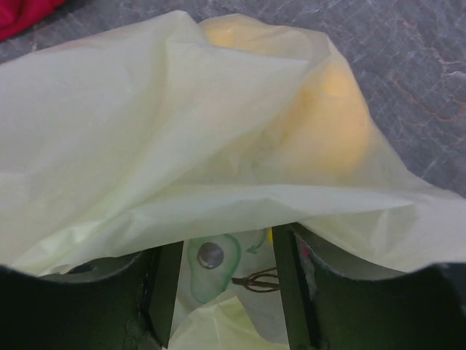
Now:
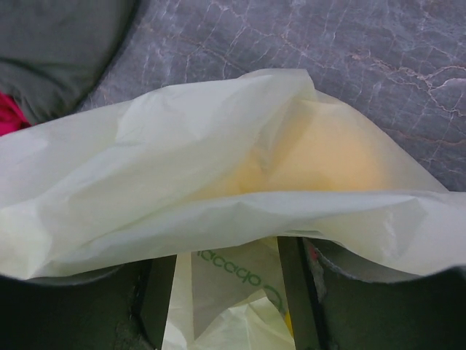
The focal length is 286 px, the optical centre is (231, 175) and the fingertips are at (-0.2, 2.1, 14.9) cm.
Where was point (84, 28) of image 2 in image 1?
out of view
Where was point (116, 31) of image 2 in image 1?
out of view
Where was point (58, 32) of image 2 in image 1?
out of view
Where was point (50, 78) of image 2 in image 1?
out of view
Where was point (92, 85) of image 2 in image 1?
out of view
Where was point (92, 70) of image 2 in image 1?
out of view
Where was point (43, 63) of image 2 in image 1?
out of view
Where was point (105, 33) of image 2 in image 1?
out of view
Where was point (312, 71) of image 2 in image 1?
[369, 19]
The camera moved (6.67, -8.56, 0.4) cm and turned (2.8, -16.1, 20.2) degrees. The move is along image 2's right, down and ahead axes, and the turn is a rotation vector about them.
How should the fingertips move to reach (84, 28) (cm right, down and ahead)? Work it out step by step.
Match in image 1: out of view, so can't triangulate
Depth by eye ≈ 21.9 cm
Right of the camera ≈ -11.5 cm
Down from the camera ≈ -11.4 cm
Offset = (right, down, depth) - fingertips = (-11.5, -11.4, 21.9) - (-0.2, 2.1, 14.9) = (-11.3, -13.5, 7.0) cm
Would the fingertips close on that exact spot? no
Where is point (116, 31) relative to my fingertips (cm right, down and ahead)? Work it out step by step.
Match in image 1: out of view, so can't triangulate
Depth by eye ≈ 21.9 cm
Right of the camera ≈ -9.0 cm
Down from the camera ≈ -11.2 cm
Offset = (right, down, depth) - fingertips = (-9.0, -11.2, 21.9) - (-0.2, 2.1, 14.9) = (-8.8, -13.3, 7.0) cm
Would the fingertips close on that exact spot? no
